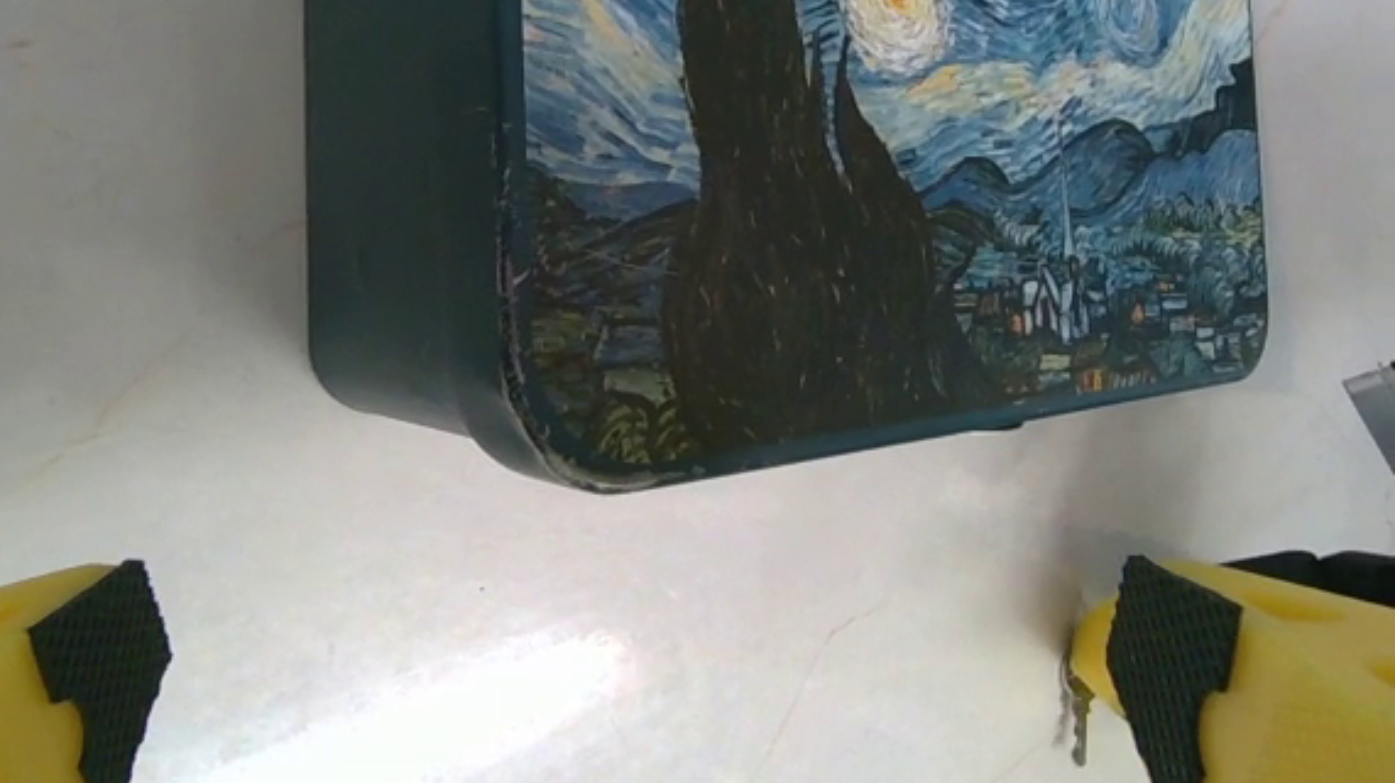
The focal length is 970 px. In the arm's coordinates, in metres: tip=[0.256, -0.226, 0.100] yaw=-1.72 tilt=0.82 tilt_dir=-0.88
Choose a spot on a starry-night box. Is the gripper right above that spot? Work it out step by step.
Starry-night box: at (882, 35)
Where the gripper would land: (350, 505)
Offset right in the image ≈ 0.045 m
Offset up in the image ≈ 0.068 m
Image right, in the arm's axes = (cos(yaw), sin(yaw)) = (cos(-1.72), sin(-1.72)) = (-0.149, -0.989)
Image up, in the arm's axes = (-sin(yaw), cos(yaw)) = (0.989, -0.149)
Move = offset right × image right + offset up × image up = 0.045 × (-0.149, -0.989) + 0.068 × (0.989, -0.149) = (0.061, -0.055) m
Target = tip + move = (0.256, -0.226) + (0.061, -0.055) = (0.317, -0.281) m
Length of the move = √(0.061² + (-0.055)²) = 0.082 m
Lined up (within 0.02 m)? 0.082 ≥ 0.02, so no
